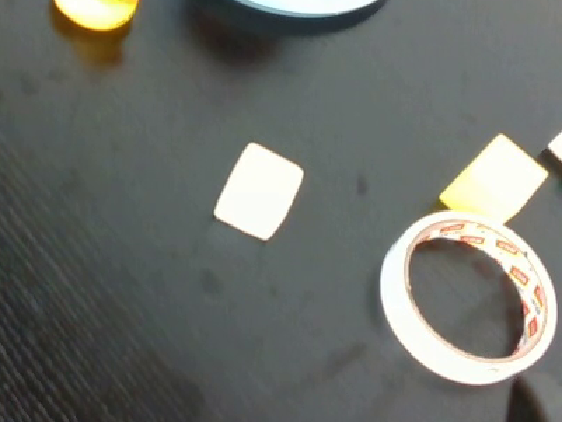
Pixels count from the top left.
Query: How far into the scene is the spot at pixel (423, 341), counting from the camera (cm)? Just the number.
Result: 45.5
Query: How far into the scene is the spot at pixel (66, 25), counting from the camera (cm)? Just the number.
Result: 49.5
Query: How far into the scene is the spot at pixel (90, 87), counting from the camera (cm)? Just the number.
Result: 48.1
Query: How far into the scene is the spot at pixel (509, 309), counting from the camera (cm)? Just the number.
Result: 50.2
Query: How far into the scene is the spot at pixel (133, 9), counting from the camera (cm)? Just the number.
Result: 50.5
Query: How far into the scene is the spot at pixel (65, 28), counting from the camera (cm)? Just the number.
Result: 49.4
